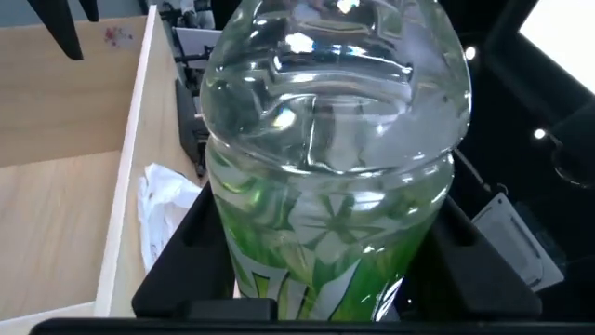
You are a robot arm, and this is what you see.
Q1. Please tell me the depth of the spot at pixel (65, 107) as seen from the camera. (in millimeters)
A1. 987

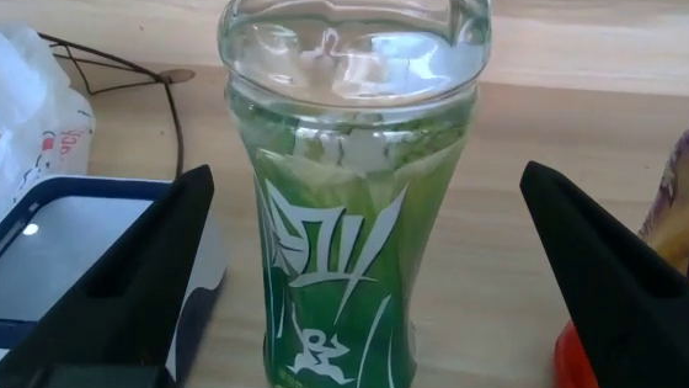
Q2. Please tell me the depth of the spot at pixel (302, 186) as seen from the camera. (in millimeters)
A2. 92

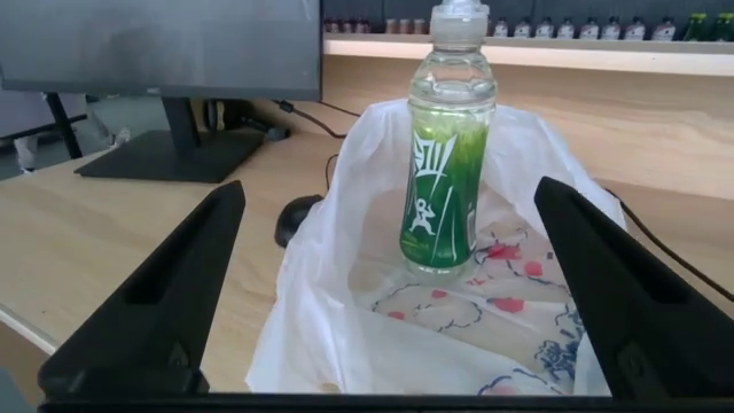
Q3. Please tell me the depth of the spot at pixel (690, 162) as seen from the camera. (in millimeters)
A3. 477

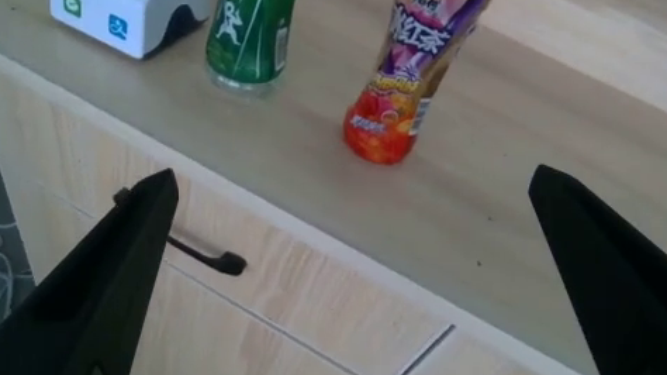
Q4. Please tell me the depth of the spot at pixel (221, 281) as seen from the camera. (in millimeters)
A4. 419

